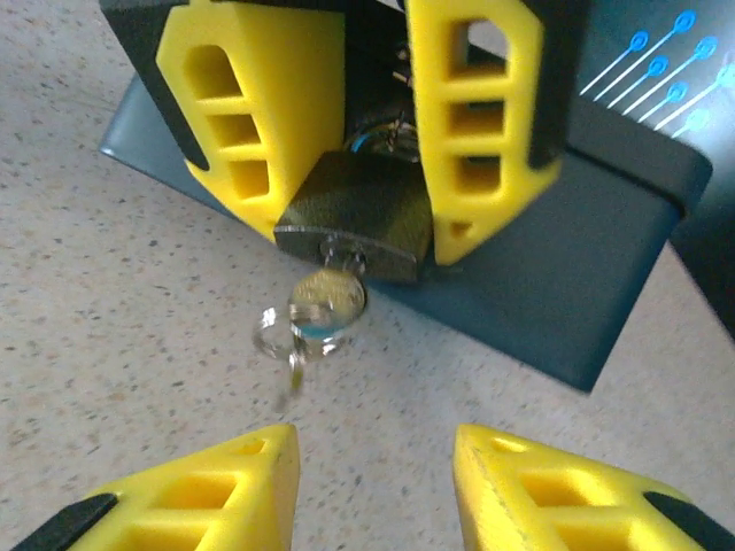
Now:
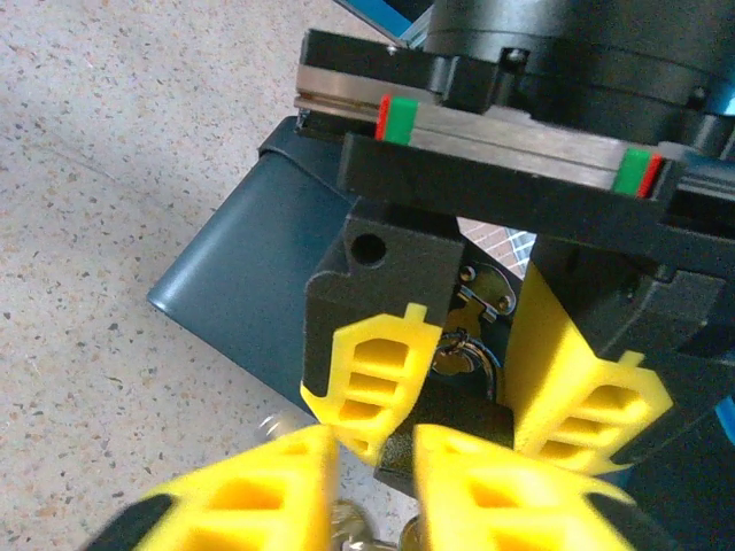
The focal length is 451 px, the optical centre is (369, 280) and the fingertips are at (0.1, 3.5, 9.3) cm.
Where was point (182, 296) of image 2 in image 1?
[125, 138]
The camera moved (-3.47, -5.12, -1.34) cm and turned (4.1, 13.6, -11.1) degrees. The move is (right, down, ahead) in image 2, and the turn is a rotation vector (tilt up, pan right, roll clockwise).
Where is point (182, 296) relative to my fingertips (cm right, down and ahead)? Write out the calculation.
Match in image 1: (125, 138)
Lens distortion: small
With the camera's turn undone = (125, 138) rotated by (-4.1, -13.6, 11.1) degrees = (9, 90)
Parallax in y = 90 - 296 = -206 px
Pixels from centre = 90 - 280 = -190 px
Depth = (focal length * move down - pixels from centre * move ahead) / parallax = (451 * (-5.12) - (-190) * (-1.34)) / (-206) = (-2309.12 - 254.6) / (-206) = -2563.72 / (-206) = 12.4 cm
Right of the camera = (x - centre x) * depth / focal length = (182 - 369) * 12.4 / 451 = -5.1 cm
Down from the camera = (y - centre y) * depth / focal length = (296 - 280) * 12.4 / 451 = 0.4 cm
Offset = (right, down, depth) - fingertips = (-5.1, 0.4, 12.4) - (0.1, 3.5, 9.3) = (-5.2, -3.1, 3.1) cm
Between the fingers? no
